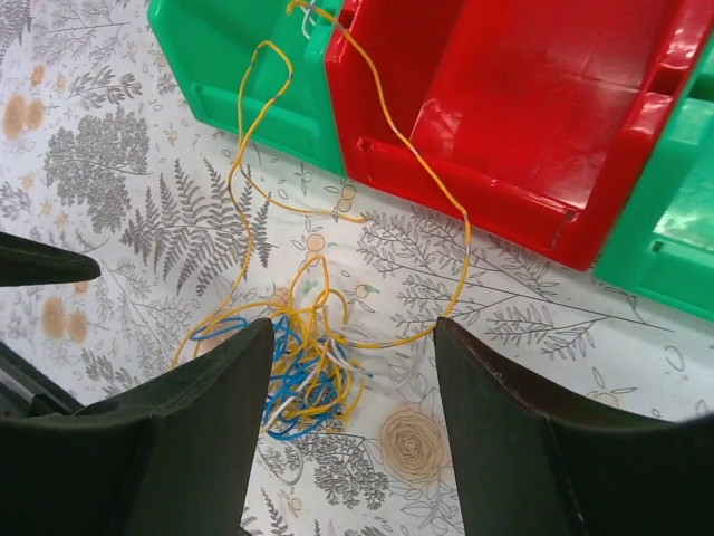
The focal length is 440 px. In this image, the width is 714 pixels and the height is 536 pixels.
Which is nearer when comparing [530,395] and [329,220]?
[530,395]

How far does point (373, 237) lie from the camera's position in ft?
0.820

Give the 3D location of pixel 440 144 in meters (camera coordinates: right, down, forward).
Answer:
(0.043, -0.067, 0.229)

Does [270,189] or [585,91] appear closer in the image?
[585,91]

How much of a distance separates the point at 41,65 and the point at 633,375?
0.550 m

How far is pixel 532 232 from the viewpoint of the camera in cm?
17.5

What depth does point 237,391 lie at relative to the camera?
10.2cm

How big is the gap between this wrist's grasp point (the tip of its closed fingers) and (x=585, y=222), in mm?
91

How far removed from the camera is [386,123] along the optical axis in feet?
0.683

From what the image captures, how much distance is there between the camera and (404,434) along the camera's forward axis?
238 mm

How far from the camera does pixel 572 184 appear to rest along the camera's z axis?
20.0cm

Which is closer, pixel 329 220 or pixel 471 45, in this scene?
pixel 471 45

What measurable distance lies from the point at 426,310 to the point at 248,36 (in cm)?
19.9

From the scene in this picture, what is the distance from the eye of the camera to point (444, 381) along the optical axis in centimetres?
13.2

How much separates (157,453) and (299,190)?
8.90 inches

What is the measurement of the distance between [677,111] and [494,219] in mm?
74

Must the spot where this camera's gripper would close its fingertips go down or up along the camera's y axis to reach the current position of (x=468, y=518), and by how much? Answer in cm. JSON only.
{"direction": "down", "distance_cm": 4.0}

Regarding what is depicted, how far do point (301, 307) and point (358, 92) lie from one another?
13.6cm

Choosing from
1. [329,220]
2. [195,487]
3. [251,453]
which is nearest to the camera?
[195,487]

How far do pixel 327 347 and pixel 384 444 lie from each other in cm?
6.3

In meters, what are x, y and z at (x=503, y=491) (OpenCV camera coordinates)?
(0.026, 0.039, 0.078)

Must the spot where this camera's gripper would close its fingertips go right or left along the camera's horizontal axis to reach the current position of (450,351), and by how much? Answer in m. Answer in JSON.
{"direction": "right", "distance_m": 0.028}

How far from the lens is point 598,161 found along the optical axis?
195 millimetres

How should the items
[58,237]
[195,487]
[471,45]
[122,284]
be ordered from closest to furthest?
[195,487], [471,45], [122,284], [58,237]

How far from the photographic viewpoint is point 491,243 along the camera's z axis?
219mm

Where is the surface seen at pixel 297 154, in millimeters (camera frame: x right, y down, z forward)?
(-32, -63, 235)

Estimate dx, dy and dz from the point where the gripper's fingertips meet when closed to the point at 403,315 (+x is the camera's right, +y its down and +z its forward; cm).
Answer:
(2.6, 0.4, 9.1)
